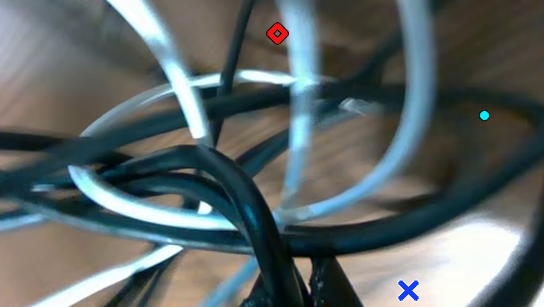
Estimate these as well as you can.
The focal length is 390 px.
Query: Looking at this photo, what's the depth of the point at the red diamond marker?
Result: approximately 5.7 inches
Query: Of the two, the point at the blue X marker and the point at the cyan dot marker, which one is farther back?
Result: the point at the blue X marker
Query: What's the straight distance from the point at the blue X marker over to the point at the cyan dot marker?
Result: approximately 2.5 inches
